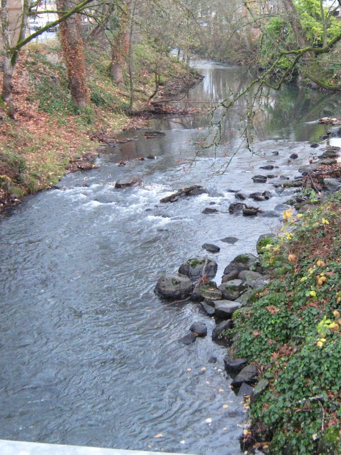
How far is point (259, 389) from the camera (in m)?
7.133
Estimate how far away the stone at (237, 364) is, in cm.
785.9
